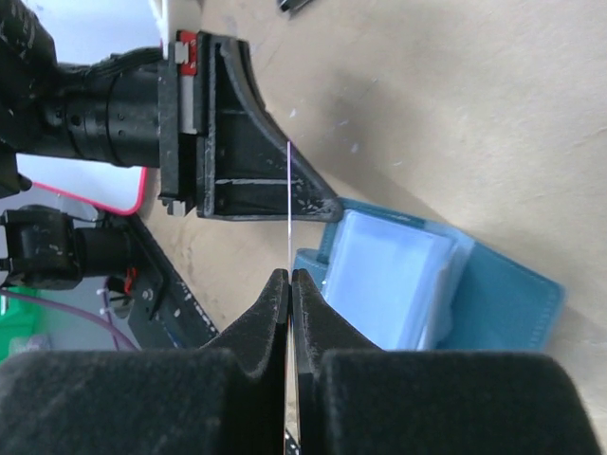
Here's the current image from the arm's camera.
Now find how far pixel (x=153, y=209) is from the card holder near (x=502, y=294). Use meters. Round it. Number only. 0.41
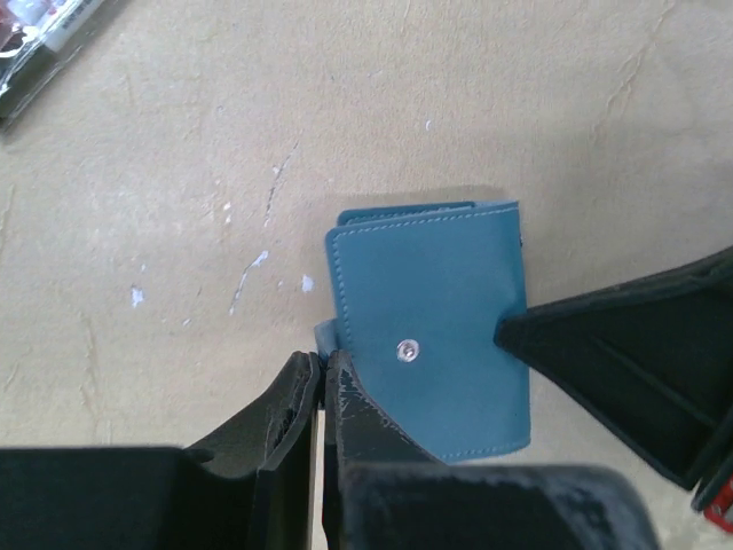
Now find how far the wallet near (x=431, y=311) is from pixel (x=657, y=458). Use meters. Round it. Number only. 0.09
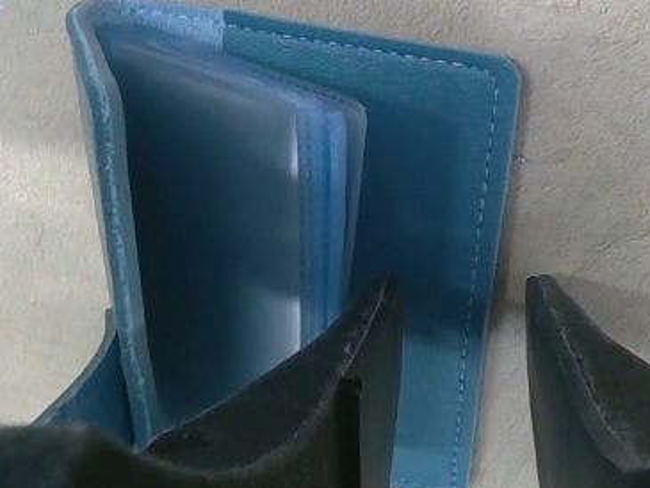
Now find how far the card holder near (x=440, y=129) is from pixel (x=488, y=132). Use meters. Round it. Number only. 0.01
